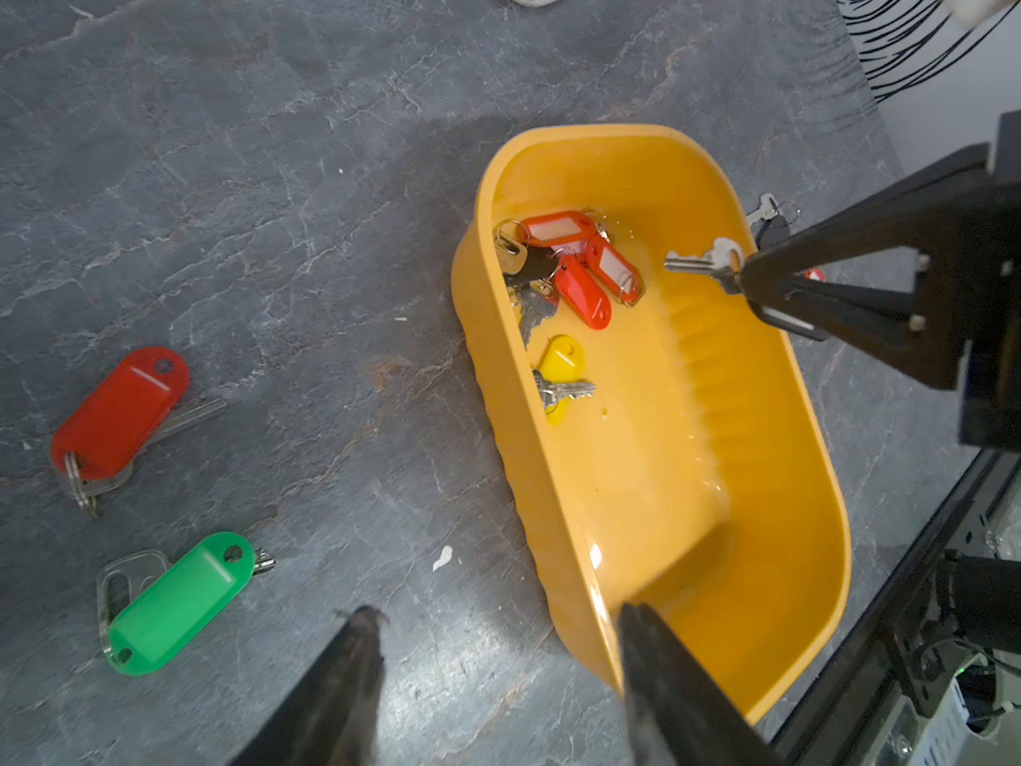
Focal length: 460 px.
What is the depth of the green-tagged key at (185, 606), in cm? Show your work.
Physical span ≈ 2.2 cm
Opposite edges: (159, 577), (204, 626)
Apparent span = √((204 − 159)² + (626 − 577)²) = 67 px
Distance from the camera = focal length × physical span / apparent span = 460 × 2.2 / 67 = 15.1 cm
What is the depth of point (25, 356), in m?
0.16
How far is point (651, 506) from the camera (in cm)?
26.2
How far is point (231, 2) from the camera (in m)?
0.21
